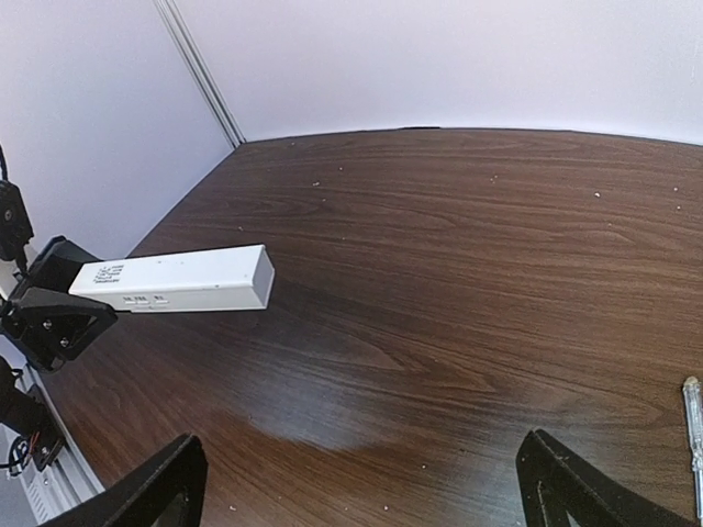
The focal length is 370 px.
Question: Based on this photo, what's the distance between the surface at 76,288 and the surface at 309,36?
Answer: Approximately 611 millimeters.

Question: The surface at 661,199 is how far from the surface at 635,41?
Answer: Approximately 241 millimeters.

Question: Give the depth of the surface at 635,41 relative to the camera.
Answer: Approximately 361 millimeters.

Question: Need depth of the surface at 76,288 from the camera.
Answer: Approximately 206 millimeters.

